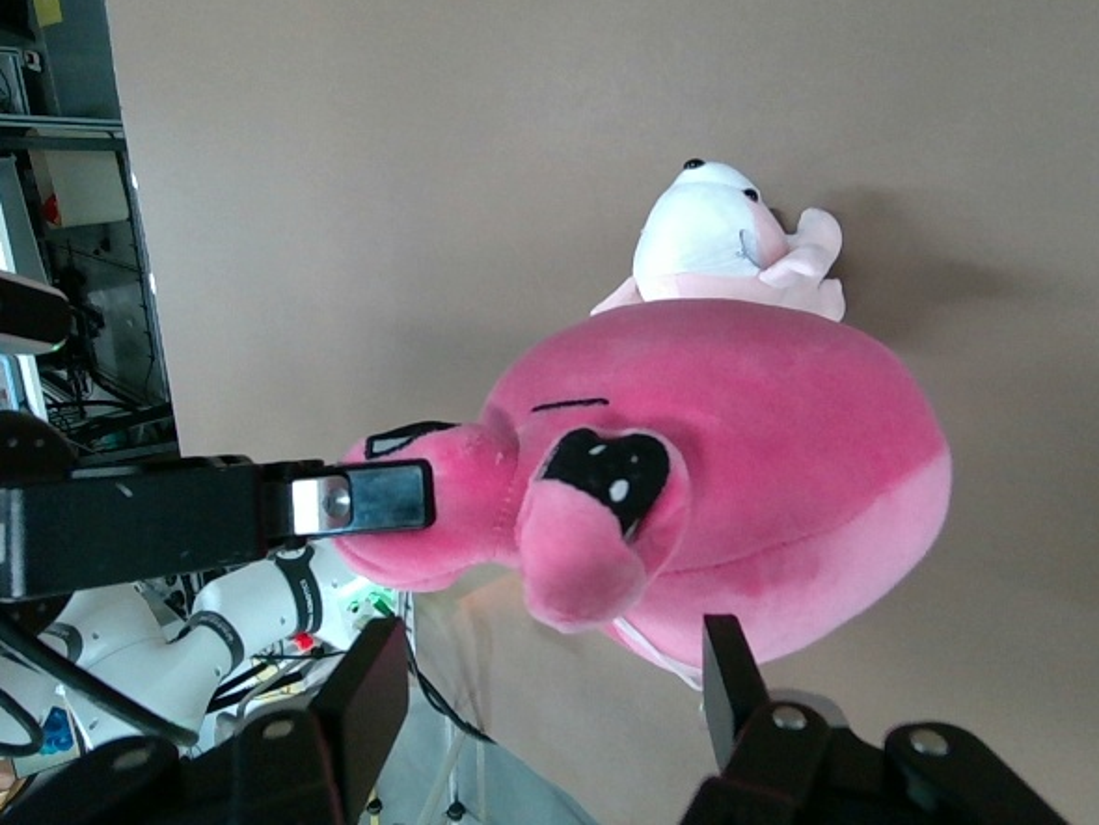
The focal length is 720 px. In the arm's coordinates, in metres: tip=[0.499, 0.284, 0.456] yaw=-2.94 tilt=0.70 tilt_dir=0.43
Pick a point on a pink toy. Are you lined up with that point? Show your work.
Pink toy: pixel (684, 460)
Going straight down, the gripper lands at: (630, 588)
Error right in the image ≈ -0.004 m
Error up in the image ≈ 0.025 m
Image right, in the arm's axes = (cos(yaw), sin(yaw)) = (cos(-2.94), sin(-2.94)) = (-0.980, -0.200)
Image up, in the arm's axes = (-sin(yaw), cos(yaw)) = (0.200, -0.980)
Move = error right × image right + error up × image up = -0.004 × (-0.980, -0.200) + 0.025 × (0.200, -0.980) = (0.009, -0.024) m
Target = tip + move = (0.499, 0.284) + (0.009, -0.024) = (0.508, 0.260) m
Length of the move = √(0.009² + (-0.024)²) = 0.026 m
Lined up (within 0.02 m)? 0.026 ≥ 0.02, so no
